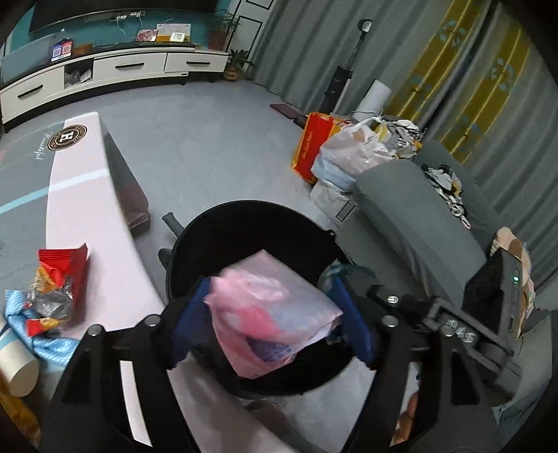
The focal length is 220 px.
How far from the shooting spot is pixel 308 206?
1.003 m

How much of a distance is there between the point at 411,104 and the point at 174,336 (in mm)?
1829

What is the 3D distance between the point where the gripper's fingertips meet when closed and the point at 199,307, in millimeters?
50

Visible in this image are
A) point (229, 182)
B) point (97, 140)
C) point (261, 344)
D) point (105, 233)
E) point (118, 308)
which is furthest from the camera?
point (229, 182)

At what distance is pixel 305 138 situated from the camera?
1.007 metres

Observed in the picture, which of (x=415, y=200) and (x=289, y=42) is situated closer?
(x=415, y=200)

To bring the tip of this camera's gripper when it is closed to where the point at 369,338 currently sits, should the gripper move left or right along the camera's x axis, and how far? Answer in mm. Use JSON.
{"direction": "right", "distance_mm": 40}

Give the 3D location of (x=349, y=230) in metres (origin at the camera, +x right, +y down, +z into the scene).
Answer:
(0.267, 0.020, 0.687)

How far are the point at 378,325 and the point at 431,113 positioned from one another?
1.721 meters

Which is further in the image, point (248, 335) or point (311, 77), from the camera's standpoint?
point (311, 77)

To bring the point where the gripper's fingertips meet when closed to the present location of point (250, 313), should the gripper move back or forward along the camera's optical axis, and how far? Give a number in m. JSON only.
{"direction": "back", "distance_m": 0.030}

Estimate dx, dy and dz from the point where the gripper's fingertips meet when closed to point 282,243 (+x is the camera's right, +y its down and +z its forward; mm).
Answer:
(18, -8, 178)

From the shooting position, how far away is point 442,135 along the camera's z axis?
3.546 ft

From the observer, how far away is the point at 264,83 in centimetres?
207.5

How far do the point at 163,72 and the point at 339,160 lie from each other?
1.547 metres

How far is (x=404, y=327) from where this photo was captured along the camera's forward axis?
0.216 feet

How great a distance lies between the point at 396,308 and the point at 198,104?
1.617 meters

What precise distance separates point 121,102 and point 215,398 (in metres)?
1.658

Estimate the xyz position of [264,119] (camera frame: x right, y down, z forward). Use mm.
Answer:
(-42, -793, 1487)

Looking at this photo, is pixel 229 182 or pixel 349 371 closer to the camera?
pixel 349 371

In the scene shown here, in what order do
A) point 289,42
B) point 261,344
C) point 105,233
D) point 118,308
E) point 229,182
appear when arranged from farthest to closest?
point 289,42
point 229,182
point 105,233
point 118,308
point 261,344

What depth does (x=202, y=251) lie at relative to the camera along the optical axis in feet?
0.770

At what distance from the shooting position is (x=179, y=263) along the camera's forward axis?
18.5cm

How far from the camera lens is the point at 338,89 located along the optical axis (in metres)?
1.335

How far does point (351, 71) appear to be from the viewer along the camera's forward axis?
121.5 centimetres

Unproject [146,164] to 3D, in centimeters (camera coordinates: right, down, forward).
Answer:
(-54.1, -26.3, 80.3)

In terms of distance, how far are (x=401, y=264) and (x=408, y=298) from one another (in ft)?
1.850
